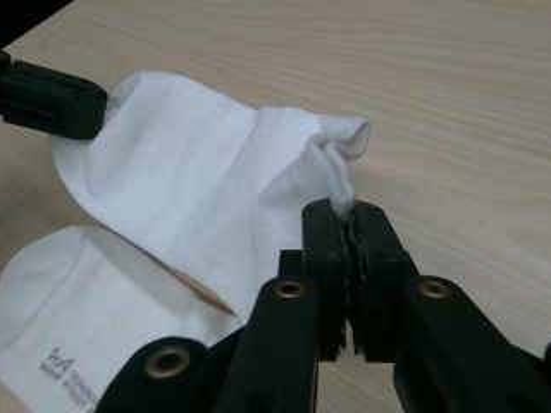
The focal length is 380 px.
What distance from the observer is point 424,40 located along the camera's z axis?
0.247 meters

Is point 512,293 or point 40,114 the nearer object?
point 512,293

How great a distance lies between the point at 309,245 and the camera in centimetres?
8.0

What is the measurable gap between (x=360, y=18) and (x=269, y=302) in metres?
0.274

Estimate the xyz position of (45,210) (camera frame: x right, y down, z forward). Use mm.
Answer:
(-145, 3, 249)

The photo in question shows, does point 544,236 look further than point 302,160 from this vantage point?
Yes

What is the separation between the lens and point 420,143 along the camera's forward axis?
0.200m

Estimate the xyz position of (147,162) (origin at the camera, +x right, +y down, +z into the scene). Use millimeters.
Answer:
(-60, -21, 183)

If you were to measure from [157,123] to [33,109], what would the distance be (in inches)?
2.10

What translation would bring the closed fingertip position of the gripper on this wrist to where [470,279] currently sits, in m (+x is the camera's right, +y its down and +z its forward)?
(0.066, 0.025, 0.042)

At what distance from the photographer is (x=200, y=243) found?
0.484 ft

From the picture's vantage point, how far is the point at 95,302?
0.643ft

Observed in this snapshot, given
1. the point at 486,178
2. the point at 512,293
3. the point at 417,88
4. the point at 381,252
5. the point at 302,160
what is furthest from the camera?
the point at 417,88

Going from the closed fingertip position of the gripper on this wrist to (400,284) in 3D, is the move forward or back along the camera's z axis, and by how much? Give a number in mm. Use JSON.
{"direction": "back", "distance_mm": 40}

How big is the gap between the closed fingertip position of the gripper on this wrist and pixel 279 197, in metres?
0.021

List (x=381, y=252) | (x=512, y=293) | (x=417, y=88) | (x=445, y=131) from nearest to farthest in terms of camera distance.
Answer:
1. (x=381, y=252)
2. (x=512, y=293)
3. (x=445, y=131)
4. (x=417, y=88)

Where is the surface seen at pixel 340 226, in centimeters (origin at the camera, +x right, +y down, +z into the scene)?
(1.6, 0.5, 9.2)

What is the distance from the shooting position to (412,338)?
64 mm

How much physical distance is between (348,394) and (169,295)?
9.6 cm

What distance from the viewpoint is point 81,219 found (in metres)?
0.235

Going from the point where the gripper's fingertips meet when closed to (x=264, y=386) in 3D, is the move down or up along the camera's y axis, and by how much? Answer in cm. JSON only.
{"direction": "down", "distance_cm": 1.7}

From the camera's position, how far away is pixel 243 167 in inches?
5.91

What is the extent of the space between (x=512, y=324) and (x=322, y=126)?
0.353 feet

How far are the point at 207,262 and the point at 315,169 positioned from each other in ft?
0.195

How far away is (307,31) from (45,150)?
21.3cm

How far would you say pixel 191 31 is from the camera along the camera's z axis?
0.328 meters

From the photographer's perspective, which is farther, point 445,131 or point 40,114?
point 445,131
